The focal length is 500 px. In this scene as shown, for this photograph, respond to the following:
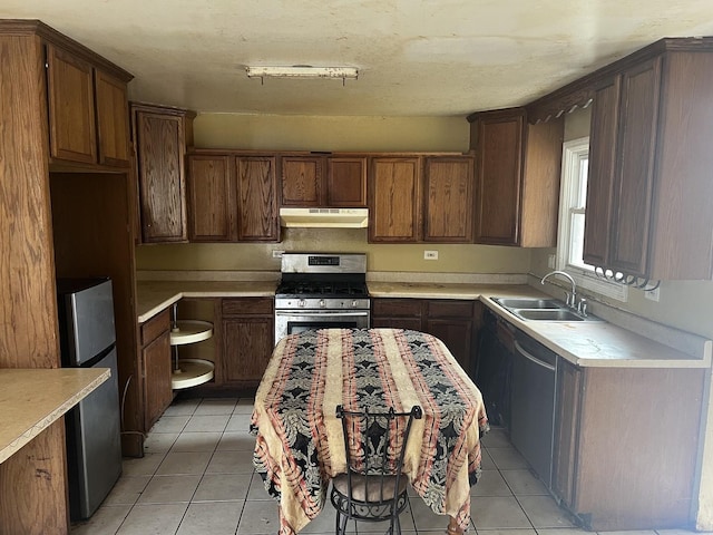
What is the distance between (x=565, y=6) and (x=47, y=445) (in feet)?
9.12

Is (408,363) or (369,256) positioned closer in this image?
(408,363)

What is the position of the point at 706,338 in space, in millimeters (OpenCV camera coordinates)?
(1626, 328, 2336)

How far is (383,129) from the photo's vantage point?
439 cm

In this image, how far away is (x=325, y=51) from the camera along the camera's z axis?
8.05 feet

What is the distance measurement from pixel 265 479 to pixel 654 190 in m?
2.10

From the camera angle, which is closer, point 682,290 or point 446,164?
point 682,290

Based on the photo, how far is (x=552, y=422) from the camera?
265cm

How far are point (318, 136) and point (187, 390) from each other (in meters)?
2.40

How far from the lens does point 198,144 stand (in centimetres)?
432

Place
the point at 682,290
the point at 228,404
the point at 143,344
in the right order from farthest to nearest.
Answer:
the point at 228,404
the point at 143,344
the point at 682,290

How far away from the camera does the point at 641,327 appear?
9.09 ft

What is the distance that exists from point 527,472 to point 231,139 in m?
3.40

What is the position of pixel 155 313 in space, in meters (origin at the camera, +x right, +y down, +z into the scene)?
(-1.34, 0.31, 3.35)

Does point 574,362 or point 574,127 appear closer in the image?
point 574,362

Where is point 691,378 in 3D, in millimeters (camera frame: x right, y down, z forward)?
(1571, 520, 2361)

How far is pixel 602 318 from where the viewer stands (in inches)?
124

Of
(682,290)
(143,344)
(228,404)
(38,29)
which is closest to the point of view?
(38,29)

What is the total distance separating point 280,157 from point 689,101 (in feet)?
9.34

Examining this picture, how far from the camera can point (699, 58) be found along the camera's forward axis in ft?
7.26

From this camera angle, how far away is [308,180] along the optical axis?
417cm

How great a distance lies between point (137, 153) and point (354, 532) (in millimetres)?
2948

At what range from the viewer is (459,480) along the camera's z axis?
195cm
